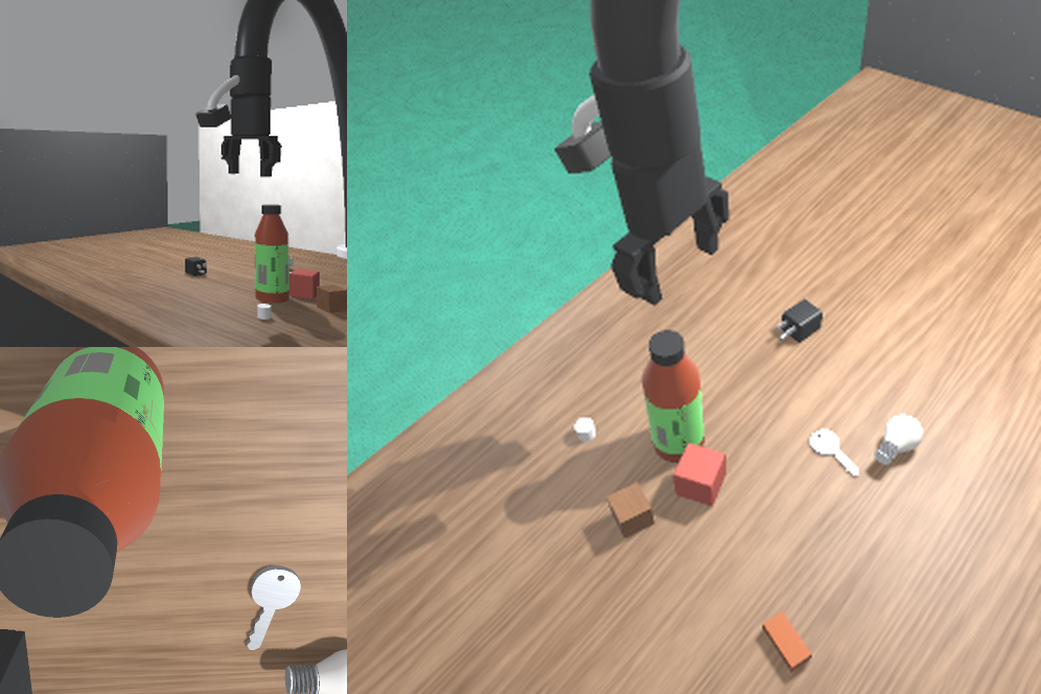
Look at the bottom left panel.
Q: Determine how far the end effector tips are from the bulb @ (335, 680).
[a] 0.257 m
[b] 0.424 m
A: [a] 0.257 m
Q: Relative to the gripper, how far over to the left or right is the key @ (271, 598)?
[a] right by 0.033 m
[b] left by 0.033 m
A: [a] right by 0.033 m
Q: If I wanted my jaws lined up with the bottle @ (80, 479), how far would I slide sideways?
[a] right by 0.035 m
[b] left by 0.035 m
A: [b] left by 0.035 m
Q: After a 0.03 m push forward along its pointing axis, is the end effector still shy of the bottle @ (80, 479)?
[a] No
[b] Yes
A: [b] Yes
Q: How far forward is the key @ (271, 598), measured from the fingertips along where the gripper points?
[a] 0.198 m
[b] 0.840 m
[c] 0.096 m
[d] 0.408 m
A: [a] 0.198 m
